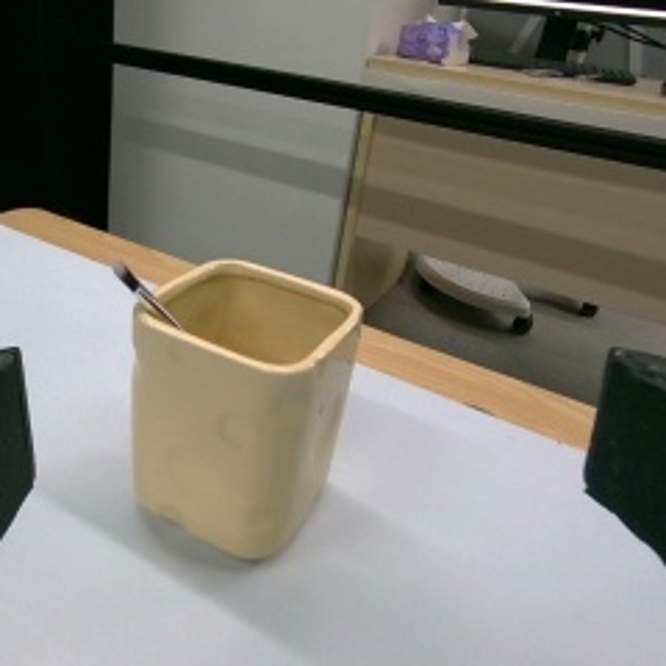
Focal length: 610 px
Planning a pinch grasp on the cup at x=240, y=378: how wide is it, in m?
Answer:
Roughly 0.095 meters.
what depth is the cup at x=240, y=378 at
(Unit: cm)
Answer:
Around 22.2 centimeters.
